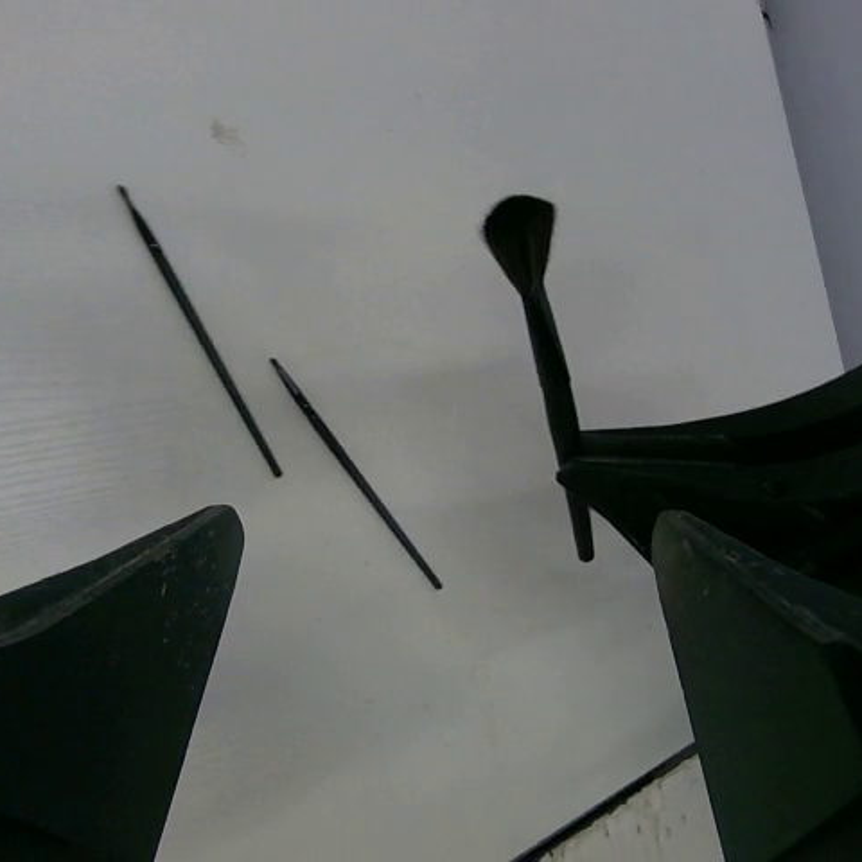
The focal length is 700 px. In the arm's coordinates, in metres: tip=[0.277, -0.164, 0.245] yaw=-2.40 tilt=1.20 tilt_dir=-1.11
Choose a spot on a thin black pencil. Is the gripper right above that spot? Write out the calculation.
Thin black pencil: pixel (318, 422)
Spot straight below the gripper: (175, 565)
Error right in the image ~ 0.065 m
Error up in the image ~ 0.078 m
Image right, in the arm's axes = (cos(yaw), sin(yaw)) = (cos(-2.40), sin(-2.40)) = (-0.737, -0.675)
Image up, in the arm's axes = (-sin(yaw), cos(yaw)) = (0.675, -0.737)
Move = error right * image right + error up * image up = 0.065 * (-0.737, -0.675) + 0.078 * (0.675, -0.737) = (0.005, -0.101) m
Target = tip + move = (0.277, -0.164) + (0.005, -0.101) = (0.282, -0.265) m
Distance to move = sqrt(0.005**2 + (-0.101)**2) = 0.101 m
Lined up (within 0.02 m)? 0.101 >= 0.02, so no
